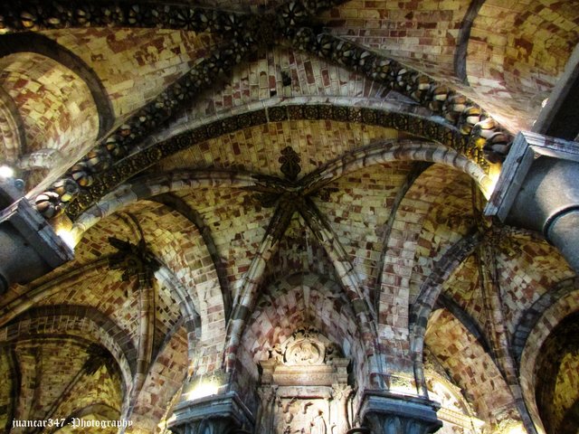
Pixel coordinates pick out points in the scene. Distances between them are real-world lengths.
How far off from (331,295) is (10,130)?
5.41m

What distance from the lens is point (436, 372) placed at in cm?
877

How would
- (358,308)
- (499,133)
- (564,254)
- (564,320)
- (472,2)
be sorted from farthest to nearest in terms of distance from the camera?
(564,320) > (358,308) > (472,2) > (499,133) > (564,254)

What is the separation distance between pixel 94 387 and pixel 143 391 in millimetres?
2841

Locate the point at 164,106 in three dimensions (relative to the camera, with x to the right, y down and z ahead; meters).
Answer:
(-1.66, -1.47, 6.76)

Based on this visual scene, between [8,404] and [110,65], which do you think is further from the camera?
[8,404]

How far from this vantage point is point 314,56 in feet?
23.0

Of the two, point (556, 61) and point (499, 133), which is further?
point (556, 61)

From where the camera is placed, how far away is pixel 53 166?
688cm

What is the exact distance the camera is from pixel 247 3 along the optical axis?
686 cm

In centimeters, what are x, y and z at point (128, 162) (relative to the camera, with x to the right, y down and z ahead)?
(-200, -68, 630)

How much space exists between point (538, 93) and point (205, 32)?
14.3 ft

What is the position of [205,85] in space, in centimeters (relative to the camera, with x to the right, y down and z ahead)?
(-116, -182, 705)

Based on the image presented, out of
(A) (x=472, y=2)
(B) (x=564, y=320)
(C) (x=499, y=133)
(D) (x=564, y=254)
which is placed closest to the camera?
(D) (x=564, y=254)

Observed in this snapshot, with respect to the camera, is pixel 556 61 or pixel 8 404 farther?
pixel 8 404

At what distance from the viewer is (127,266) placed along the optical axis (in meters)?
8.93

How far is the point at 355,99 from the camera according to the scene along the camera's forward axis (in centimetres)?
666

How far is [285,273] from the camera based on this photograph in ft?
28.3

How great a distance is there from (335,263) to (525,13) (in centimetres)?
427

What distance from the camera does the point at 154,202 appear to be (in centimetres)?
782

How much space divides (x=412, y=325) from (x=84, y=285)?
5.93 meters

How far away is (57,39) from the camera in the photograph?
21.0ft

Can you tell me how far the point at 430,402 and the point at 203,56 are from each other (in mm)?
5487
